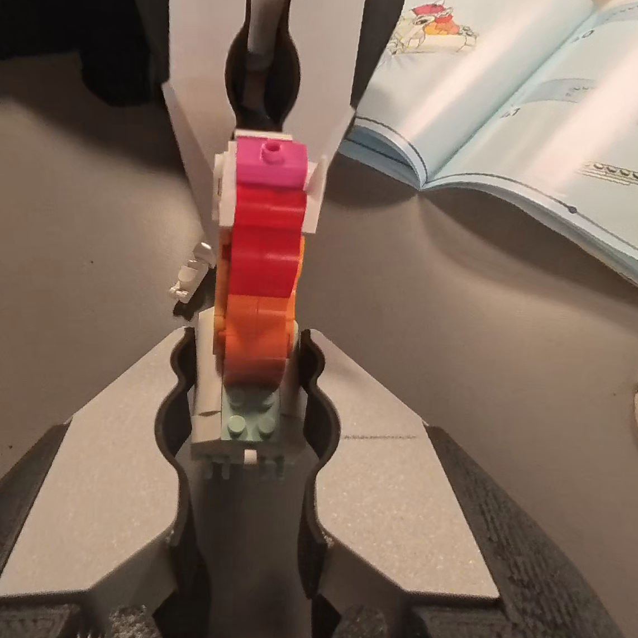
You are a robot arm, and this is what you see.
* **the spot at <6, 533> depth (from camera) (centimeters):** 6.1
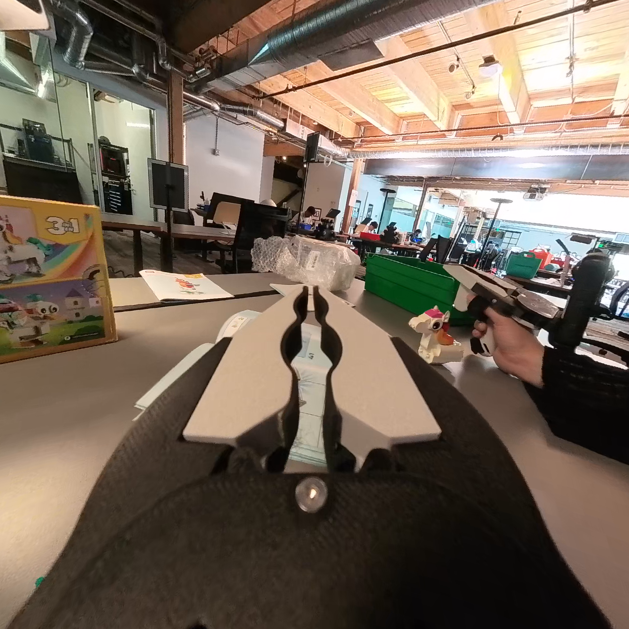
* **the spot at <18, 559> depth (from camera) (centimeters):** 12.0
